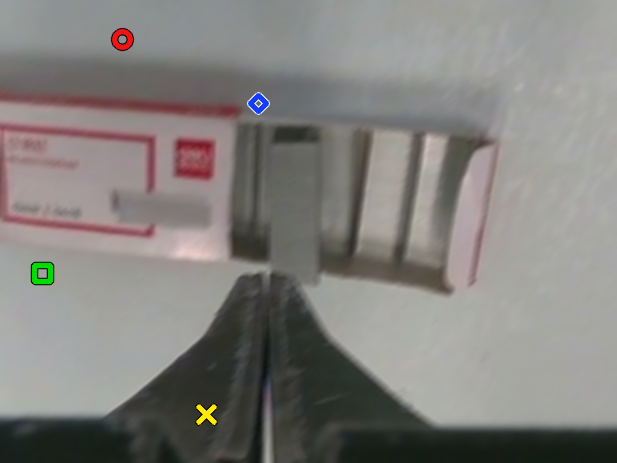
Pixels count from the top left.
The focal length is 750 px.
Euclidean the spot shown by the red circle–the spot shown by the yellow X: 130 millimetres
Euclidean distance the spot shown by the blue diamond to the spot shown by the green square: 80 millimetres
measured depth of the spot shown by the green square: 209 millimetres
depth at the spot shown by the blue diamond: 188 millimetres
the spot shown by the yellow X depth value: 81 millimetres
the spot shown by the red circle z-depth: 186 millimetres
